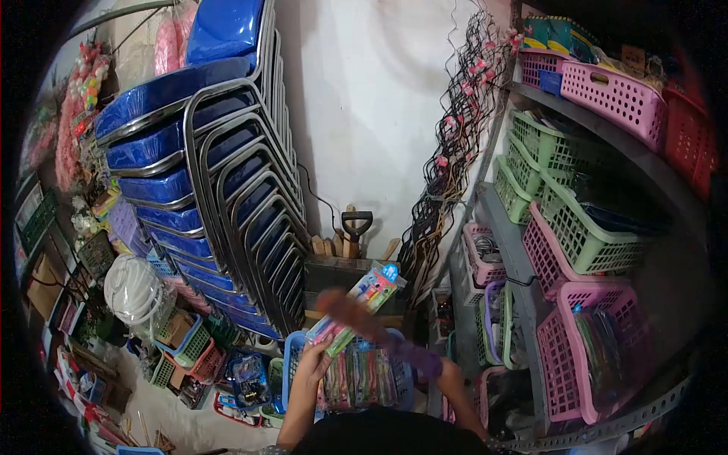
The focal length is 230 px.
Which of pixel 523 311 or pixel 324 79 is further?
pixel 324 79

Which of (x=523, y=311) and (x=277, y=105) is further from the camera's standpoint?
(x=277, y=105)

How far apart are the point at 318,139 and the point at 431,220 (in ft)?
1.99

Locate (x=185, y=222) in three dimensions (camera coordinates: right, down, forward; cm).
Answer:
(-40.4, -0.5, 39.3)

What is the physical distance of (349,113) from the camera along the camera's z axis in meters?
0.83

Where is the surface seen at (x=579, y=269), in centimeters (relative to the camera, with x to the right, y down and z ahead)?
(47.9, 10.1, 35.7)

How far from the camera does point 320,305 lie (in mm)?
445

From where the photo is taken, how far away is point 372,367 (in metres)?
0.74

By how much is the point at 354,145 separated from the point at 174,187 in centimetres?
72.4

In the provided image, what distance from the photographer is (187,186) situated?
1.161ft

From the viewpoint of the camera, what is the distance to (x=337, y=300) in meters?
0.44

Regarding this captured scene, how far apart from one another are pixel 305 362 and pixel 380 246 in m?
0.89

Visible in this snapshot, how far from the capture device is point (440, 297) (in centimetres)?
141.9

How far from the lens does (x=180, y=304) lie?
939 millimetres

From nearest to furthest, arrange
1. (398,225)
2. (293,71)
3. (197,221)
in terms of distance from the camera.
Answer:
(197,221)
(293,71)
(398,225)

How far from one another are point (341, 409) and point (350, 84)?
1139 millimetres

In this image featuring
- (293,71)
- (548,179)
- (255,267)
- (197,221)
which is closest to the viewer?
(197,221)

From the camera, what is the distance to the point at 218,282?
2.190ft

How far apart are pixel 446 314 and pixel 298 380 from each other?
1078 mm

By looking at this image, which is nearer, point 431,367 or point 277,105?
point 431,367

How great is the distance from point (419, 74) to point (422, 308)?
4.828ft

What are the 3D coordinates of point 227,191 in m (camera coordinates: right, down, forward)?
(-0.339, -0.081, 0.476)

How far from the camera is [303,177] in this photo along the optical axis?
1.00 m
